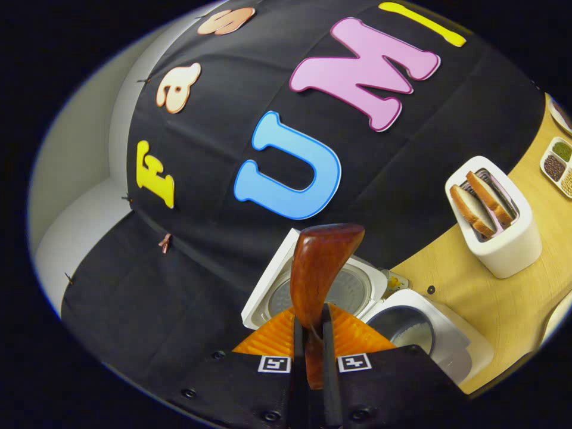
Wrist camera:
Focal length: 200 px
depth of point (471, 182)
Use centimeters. About 19.0 cm from the camera.
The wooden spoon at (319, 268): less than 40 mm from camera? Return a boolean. False
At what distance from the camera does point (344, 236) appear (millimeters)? 88 mm from the camera.
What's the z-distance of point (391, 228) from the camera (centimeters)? Looks like 52.6 cm.
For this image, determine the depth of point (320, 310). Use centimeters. The camera is 9.8 cm from point (320, 310).
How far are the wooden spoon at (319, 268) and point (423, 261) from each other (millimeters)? The distance is about 532 mm.
